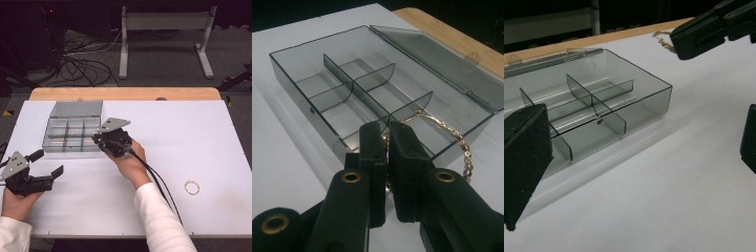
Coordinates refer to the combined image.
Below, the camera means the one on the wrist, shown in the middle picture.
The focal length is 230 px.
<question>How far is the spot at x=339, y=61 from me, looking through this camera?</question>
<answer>Looks like 29.5 cm.</answer>
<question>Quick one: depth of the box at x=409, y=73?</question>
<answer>26.4 cm.</answer>
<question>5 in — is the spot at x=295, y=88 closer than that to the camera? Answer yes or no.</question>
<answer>No.</answer>
